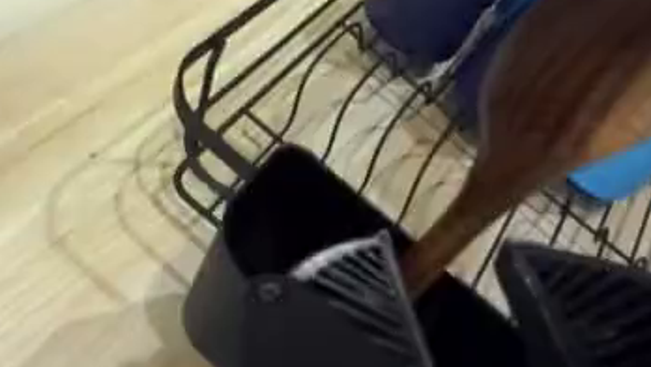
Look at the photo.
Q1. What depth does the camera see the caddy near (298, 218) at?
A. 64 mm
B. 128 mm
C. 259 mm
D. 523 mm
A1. C

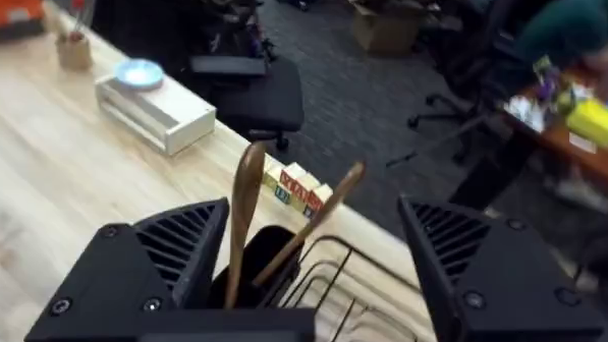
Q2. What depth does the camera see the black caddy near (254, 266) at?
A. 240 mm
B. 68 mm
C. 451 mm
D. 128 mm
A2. C

